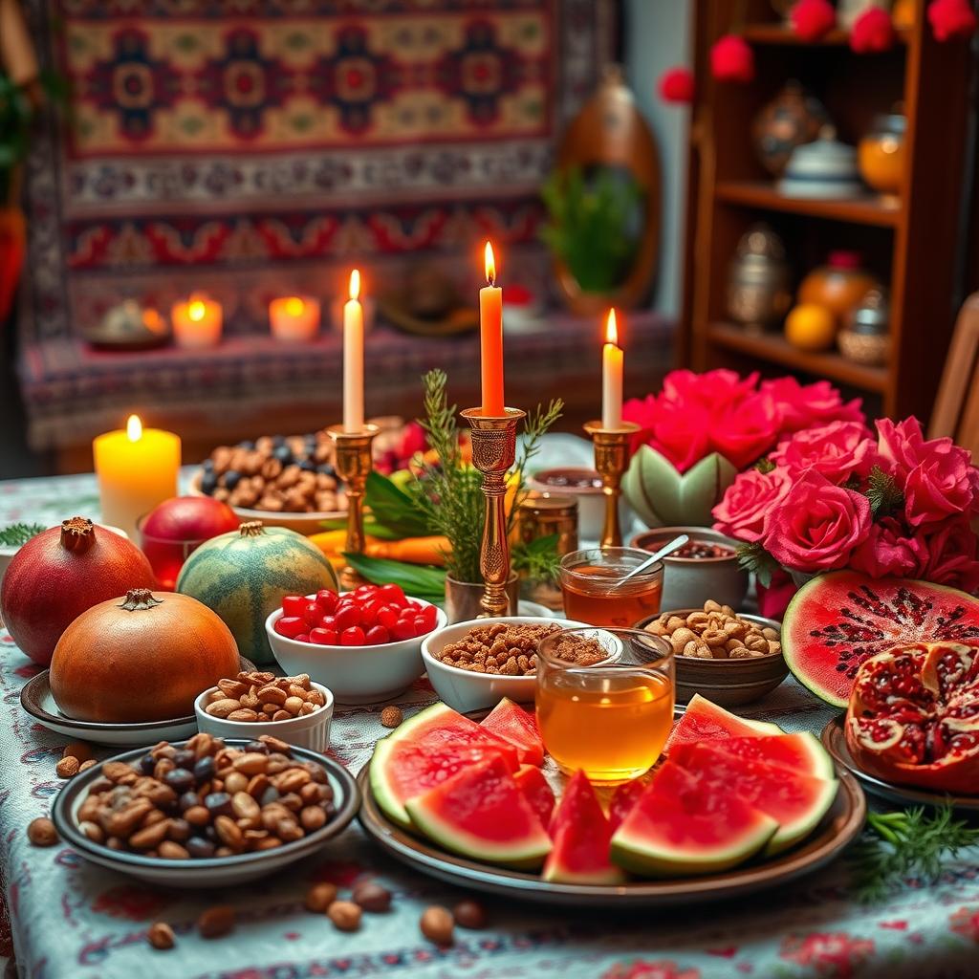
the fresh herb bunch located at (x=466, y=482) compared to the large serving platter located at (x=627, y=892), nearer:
the large serving platter
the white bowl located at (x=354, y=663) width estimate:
0.11m
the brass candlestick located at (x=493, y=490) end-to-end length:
0.15m
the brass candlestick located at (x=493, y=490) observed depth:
1.66m
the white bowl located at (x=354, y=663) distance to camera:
1.61m
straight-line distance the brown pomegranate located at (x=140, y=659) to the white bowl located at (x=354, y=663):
0.17m
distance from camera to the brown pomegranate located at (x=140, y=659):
1.53m
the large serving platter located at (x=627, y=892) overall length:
0.29m
